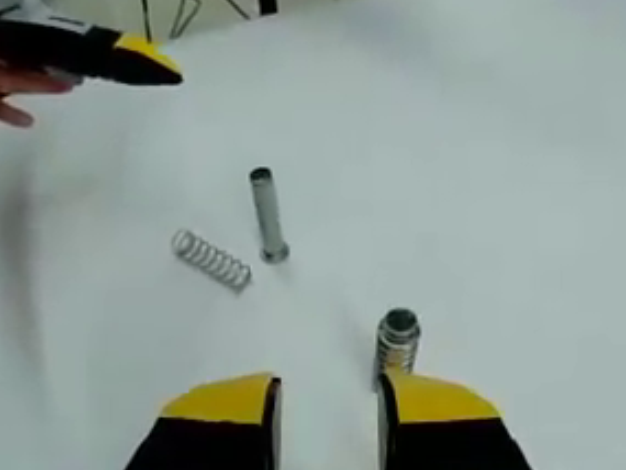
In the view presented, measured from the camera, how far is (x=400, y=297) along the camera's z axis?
0.236 meters

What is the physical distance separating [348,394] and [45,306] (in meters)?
0.179

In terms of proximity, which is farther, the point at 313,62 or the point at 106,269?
the point at 313,62

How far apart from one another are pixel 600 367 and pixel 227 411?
7.38 inches

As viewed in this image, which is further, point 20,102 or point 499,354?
point 20,102

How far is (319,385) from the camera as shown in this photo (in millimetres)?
204

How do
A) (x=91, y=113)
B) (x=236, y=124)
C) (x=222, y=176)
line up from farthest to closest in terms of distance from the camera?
1. (x=91, y=113)
2. (x=236, y=124)
3. (x=222, y=176)

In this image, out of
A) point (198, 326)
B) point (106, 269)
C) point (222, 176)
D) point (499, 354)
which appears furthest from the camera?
point (222, 176)

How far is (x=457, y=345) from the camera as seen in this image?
8.37 inches

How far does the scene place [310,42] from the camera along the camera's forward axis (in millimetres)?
486

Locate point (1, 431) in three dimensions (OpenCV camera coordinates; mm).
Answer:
(-155, 106, 182)

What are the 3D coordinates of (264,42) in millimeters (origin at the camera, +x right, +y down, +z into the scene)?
(-55, -217, 494)

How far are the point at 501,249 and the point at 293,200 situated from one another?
0.132 metres

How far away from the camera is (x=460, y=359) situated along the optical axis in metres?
0.207

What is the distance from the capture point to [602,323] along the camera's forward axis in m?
0.208

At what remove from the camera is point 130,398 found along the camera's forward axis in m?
0.201

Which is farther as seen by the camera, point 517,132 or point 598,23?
point 598,23

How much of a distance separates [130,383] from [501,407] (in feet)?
0.564

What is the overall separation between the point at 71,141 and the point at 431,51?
372mm

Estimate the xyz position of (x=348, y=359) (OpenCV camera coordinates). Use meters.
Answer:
(0.016, 0.059, 0.213)

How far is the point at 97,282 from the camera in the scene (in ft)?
0.834

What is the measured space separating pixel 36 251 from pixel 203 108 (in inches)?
7.66

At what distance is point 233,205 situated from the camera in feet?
0.973
